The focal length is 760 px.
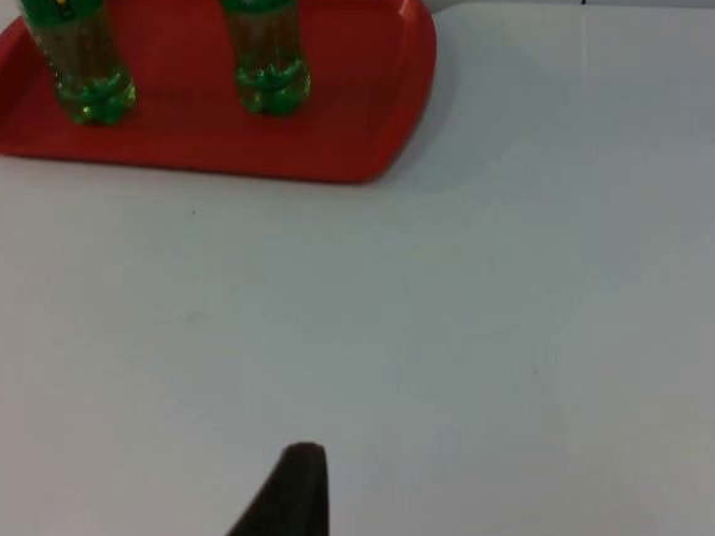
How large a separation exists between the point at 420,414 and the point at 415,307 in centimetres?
8.0

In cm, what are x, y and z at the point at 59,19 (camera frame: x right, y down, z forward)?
(-21.7, -18.1, 56.3)

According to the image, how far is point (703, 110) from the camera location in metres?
0.609

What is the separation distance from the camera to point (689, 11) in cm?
70.3

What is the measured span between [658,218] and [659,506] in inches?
8.55

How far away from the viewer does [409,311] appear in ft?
1.611

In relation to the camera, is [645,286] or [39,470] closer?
[39,470]

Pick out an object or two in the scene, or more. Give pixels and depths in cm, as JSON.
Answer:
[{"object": "tray", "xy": [337, 116], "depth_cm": 62.5}]

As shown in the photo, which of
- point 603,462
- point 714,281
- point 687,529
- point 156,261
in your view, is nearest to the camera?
point 687,529

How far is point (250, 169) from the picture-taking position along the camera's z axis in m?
0.584

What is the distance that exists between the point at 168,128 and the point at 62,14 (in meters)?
0.113

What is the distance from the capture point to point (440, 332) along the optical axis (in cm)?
47.9

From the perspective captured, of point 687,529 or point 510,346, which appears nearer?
point 687,529

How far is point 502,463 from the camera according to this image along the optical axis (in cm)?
41.7

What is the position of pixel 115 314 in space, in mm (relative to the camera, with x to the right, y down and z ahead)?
(-160, 31, 504)

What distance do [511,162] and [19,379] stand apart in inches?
14.81

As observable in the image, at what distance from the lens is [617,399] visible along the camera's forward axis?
0.439 meters

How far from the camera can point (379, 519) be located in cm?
40.0
